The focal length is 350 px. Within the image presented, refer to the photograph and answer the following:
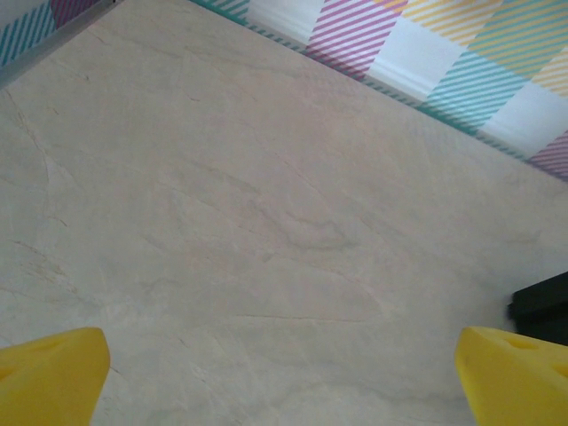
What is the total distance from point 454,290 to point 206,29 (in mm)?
390

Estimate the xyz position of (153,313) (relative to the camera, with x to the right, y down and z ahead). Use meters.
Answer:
(-0.083, 0.066, 0.230)

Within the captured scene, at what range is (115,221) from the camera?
0.255 meters

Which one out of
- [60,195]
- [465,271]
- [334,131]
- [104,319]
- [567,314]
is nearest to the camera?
[104,319]

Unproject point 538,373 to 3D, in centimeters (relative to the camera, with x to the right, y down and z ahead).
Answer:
(4.9, 3.0, 6.5)

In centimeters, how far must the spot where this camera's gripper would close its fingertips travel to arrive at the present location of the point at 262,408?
15.5

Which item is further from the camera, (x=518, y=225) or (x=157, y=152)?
(x=518, y=225)

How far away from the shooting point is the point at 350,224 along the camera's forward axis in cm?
31.9

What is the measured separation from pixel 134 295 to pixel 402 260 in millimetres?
225

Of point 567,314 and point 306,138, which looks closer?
point 567,314

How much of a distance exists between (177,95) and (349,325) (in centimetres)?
26.3

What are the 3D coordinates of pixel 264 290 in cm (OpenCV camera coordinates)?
(-1.1, 5.7, 26.1)

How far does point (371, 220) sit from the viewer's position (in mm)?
329

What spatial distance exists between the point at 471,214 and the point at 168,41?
0.381 meters

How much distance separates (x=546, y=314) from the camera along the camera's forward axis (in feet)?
0.961

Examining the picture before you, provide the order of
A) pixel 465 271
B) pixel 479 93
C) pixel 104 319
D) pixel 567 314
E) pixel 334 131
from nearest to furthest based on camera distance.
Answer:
pixel 104 319 → pixel 567 314 → pixel 465 271 → pixel 334 131 → pixel 479 93

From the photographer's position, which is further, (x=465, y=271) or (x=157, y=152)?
(x=465, y=271)

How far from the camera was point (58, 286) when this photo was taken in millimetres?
222

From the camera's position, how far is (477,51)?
402 millimetres

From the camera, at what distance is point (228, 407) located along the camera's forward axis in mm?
215

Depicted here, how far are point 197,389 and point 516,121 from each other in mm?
489

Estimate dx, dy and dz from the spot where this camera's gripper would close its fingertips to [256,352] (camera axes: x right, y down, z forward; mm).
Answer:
(-16, 59, 144)

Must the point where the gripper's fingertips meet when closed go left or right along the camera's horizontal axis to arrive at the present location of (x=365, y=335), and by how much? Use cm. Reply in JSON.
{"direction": "right", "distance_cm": 6.5}

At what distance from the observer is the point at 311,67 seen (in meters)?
0.430

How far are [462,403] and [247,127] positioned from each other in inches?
11.72

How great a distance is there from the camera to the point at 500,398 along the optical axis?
0.249 feet

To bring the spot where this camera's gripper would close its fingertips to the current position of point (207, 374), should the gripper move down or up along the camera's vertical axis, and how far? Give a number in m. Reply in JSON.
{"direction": "down", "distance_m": 0.067}
